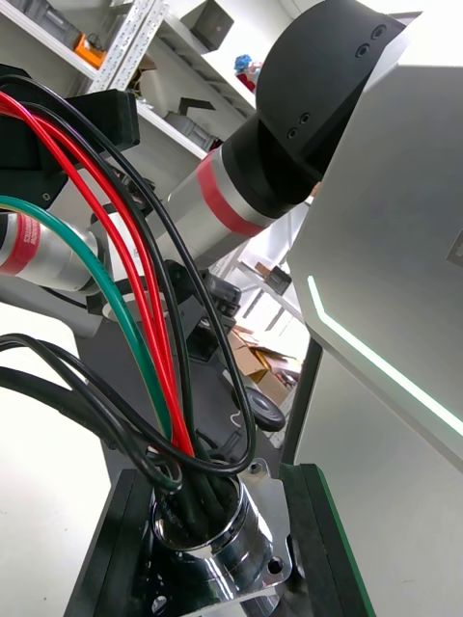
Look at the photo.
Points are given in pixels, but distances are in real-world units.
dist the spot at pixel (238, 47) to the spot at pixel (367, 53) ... 2.64 m
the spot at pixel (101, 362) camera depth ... 2.26 m
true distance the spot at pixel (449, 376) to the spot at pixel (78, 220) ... 1.87 m
